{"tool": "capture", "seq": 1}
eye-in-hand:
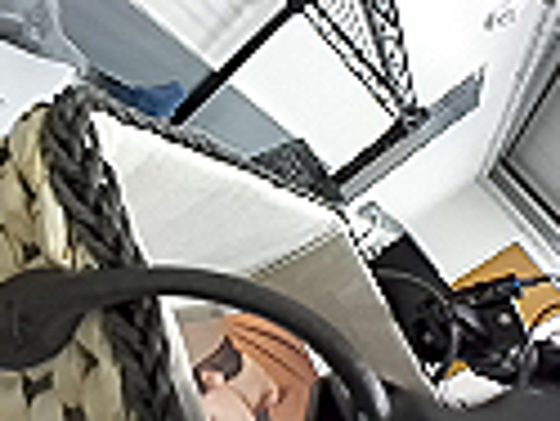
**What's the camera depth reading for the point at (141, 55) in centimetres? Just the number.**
67

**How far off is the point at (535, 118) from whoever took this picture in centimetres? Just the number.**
313

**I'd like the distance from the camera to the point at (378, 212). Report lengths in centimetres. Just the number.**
266

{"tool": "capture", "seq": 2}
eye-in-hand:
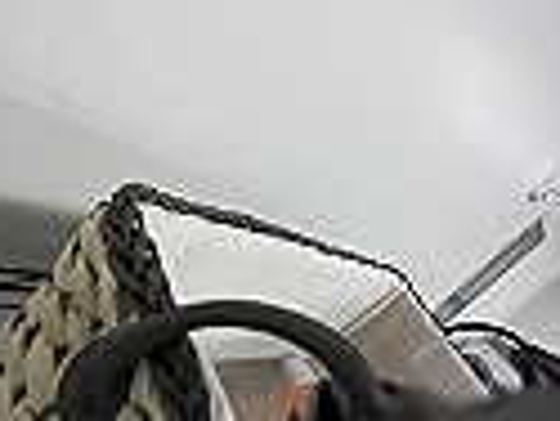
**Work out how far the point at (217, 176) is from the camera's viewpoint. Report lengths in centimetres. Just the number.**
48

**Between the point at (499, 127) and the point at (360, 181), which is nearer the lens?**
point at (360, 181)

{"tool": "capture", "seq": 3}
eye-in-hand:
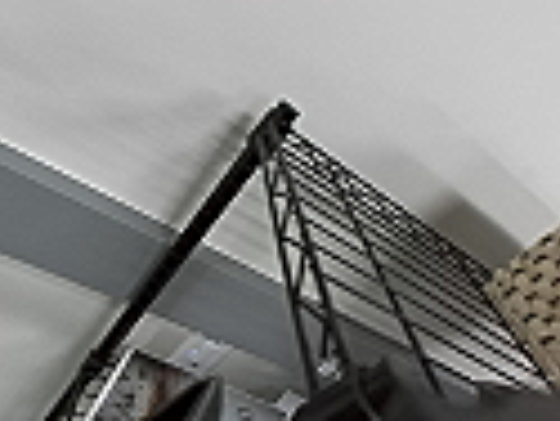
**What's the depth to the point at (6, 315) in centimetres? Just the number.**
59

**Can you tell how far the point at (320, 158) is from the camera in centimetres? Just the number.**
53

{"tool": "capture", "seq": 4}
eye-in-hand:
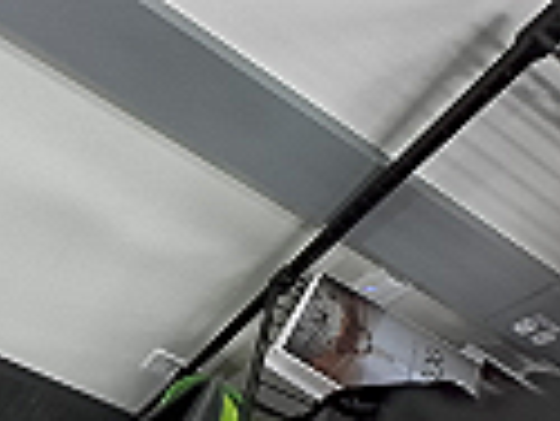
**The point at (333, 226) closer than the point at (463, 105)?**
no

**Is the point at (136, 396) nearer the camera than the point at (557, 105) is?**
no

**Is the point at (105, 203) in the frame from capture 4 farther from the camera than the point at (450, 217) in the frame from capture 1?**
no

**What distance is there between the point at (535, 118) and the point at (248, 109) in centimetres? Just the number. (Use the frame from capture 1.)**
300

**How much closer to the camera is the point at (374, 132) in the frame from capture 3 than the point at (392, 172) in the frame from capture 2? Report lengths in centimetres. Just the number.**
16

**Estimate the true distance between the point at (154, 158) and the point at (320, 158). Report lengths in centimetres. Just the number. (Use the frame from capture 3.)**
21

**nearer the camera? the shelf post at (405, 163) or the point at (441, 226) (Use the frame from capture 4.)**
shelf post at (405, 163)

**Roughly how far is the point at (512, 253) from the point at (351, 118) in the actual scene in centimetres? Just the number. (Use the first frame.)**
336

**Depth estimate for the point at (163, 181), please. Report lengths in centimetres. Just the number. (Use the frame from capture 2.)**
44

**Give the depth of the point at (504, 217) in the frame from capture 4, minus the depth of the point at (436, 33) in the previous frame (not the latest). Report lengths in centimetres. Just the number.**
10

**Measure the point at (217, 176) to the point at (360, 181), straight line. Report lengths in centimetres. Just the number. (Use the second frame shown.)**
28

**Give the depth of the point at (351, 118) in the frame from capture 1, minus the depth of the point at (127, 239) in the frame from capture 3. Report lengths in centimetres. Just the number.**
90

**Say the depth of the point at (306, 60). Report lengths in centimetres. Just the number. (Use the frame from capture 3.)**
47

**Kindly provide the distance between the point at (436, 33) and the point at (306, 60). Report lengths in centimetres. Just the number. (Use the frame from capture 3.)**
16

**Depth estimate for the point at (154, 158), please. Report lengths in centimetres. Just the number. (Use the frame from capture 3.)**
50

